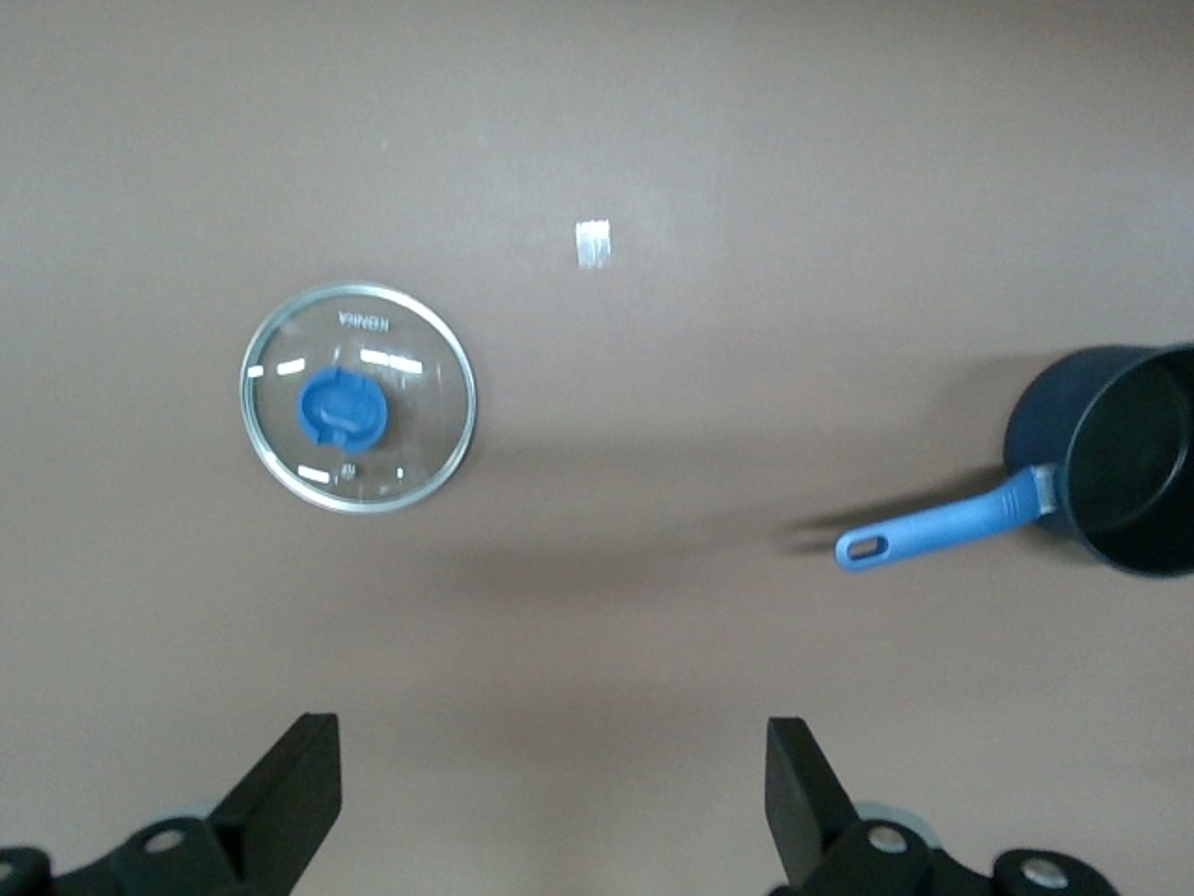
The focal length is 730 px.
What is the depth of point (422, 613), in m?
0.584
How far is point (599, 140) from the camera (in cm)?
51.7
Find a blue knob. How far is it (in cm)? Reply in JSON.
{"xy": [342, 402], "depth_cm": 51.1}
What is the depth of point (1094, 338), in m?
0.565
